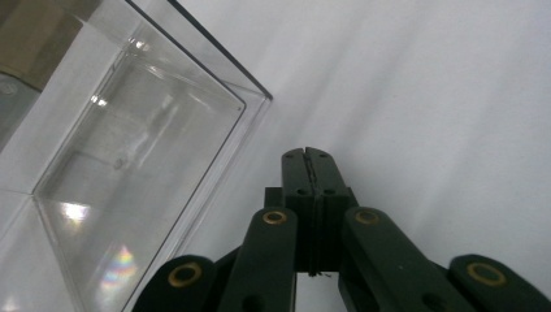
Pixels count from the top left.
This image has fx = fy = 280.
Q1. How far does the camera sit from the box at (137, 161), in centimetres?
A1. roughly 18.9 cm

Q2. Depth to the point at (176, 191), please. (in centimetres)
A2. roughly 15.8 cm

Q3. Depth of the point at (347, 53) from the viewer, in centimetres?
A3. roughly 12.9 cm

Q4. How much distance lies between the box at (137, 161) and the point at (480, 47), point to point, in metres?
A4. roughly 0.193 m

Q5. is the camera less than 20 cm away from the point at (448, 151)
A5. yes

